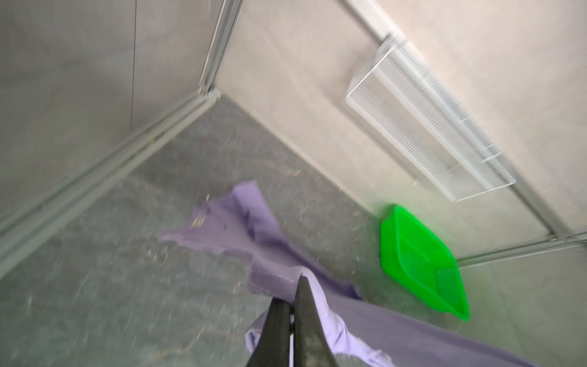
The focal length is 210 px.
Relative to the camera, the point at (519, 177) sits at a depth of 60.7 cm.
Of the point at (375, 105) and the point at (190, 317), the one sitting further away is the point at (375, 105).
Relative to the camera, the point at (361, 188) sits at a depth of 81.8 cm.
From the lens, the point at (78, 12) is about 25.4 cm away.
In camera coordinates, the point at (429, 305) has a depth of 75.1 cm.
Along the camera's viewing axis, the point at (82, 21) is 26.3 cm out.
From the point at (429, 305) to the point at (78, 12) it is 111.3 cm.
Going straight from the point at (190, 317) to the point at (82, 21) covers 44.0 cm.
